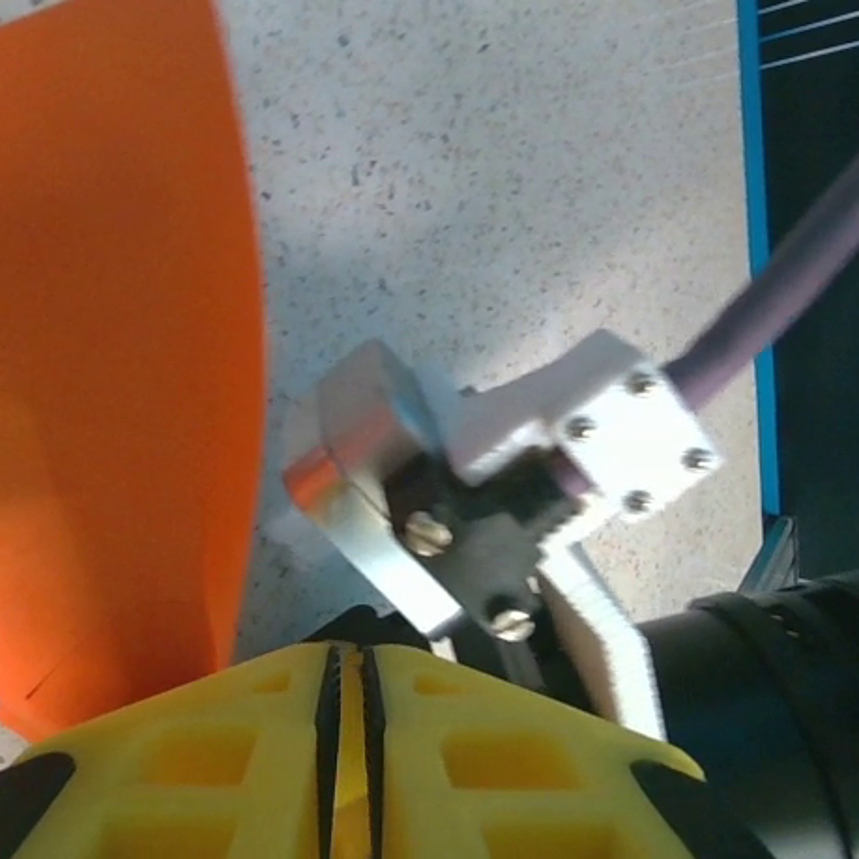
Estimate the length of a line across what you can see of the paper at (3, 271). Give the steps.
Actual span ≈ 13.0 cm
Edges: (3, 25), (3, 721)
Span in pixels = 721 − 25 = 696 px
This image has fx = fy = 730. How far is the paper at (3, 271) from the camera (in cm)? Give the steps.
Distance from the camera = focal length × actual span ÷ span in pixels = 730 × 13.0 ÷ 696 = 13.6 cm
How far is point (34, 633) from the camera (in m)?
0.135
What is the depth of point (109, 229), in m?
0.139
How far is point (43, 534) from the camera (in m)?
0.133
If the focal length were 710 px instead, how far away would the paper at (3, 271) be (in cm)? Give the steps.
Distance from the camera = focal length × actual span ÷ span in pixels = 710 × 13.0 ÷ 696 = 13.3 cm
